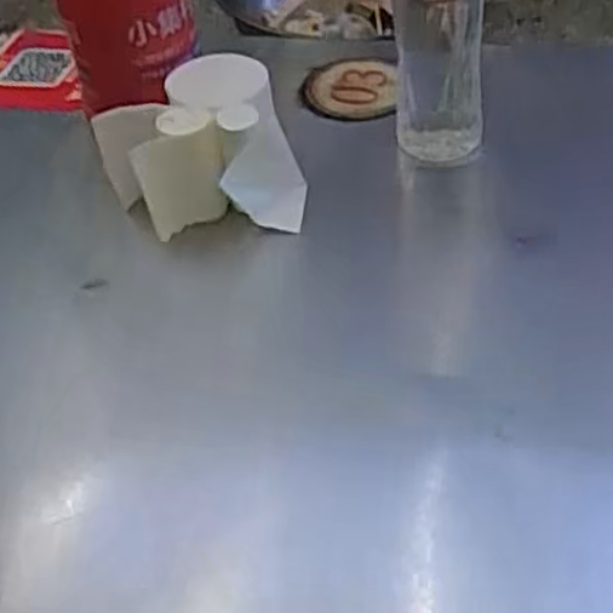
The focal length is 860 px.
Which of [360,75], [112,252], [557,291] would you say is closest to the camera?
[557,291]

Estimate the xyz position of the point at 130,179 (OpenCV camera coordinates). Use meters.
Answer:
(-0.111, -0.081, 0.558)

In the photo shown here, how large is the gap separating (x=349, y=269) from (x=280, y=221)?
0.055 meters

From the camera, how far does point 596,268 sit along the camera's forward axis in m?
0.502

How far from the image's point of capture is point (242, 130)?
52.0 centimetres

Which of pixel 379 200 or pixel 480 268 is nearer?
pixel 480 268

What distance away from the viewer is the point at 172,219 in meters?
0.557

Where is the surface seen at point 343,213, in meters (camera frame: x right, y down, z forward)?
(0.025, -0.062, 0.570)

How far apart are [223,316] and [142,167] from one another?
101 mm

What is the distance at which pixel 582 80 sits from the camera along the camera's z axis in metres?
0.629

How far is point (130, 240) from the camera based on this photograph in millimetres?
575

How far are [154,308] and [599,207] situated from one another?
280 millimetres

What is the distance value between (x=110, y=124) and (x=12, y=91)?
215mm

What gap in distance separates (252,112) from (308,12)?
2.180ft

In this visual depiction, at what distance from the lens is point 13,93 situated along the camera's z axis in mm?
709

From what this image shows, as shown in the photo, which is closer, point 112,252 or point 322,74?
point 112,252

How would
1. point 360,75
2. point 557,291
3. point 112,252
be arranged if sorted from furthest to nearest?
point 360,75, point 112,252, point 557,291

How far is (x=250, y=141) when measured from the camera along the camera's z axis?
52.5 cm

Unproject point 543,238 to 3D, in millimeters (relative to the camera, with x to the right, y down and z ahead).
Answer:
(145, -42, 515)

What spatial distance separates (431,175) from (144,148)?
189 mm

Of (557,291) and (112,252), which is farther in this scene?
(112,252)

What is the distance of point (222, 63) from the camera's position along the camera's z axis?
1.864 ft

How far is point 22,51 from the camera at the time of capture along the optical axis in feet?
2.477
